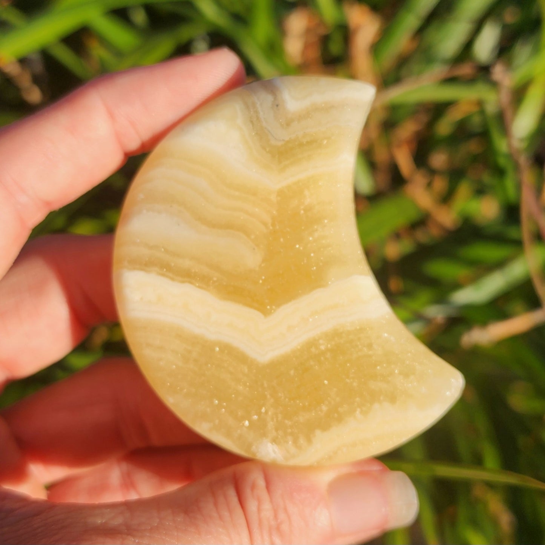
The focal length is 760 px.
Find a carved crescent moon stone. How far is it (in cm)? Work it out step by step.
Pixel: (269, 283)
Edges: (212, 101), (329, 463)
Span in pixels = √((329 − 212)² + (463 − 101)²) = 380 px
Real span ≈ 6.1 cm
Distance = focal length × real span ÷ span in pixels = 760 × 6.1 ÷ 380 = 12.2 cm
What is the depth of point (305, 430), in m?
0.12
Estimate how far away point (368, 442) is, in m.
0.12
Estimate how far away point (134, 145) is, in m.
0.14
